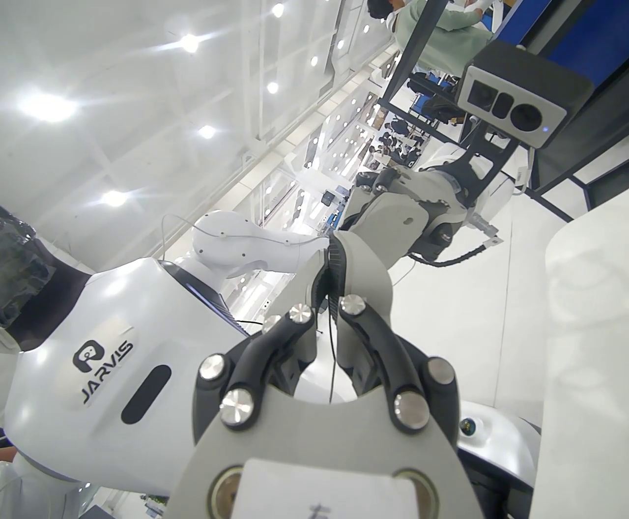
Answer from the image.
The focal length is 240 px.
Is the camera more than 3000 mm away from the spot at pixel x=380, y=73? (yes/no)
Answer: yes
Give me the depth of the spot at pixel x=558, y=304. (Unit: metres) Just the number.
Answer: 0.306
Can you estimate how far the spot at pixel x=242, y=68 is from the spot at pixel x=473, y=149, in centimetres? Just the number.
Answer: 468.7
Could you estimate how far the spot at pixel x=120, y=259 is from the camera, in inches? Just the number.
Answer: 166.1
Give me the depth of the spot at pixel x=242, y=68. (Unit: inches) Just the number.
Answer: 144.8
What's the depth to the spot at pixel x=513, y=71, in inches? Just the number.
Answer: 4.7
